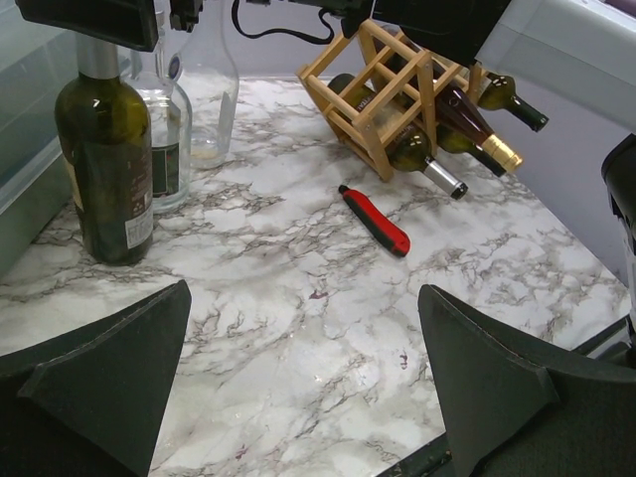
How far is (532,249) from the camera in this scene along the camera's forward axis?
0.702 meters

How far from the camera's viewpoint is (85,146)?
1.055ft

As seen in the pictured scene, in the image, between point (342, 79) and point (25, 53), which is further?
point (342, 79)

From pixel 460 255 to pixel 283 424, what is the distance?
15.53 inches

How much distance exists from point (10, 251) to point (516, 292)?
67.3 centimetres

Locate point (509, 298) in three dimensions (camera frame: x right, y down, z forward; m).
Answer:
(0.294, 0.086, 0.606)

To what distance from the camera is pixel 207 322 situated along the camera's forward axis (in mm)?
439

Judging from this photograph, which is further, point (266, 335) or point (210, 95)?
point (210, 95)

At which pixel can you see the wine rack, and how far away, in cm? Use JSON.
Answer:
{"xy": [383, 100], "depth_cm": 48.8}

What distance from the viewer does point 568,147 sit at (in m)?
0.791

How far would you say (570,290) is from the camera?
26.05 inches

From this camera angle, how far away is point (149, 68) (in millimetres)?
393

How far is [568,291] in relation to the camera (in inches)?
25.90

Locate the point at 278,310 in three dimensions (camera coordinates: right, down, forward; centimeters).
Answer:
(-5.2, 8.2, 47.5)

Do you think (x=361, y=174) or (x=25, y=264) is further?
(x=361, y=174)

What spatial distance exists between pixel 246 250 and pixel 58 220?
22.7 cm

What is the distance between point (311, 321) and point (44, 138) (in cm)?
34.6

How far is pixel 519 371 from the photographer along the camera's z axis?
75 millimetres
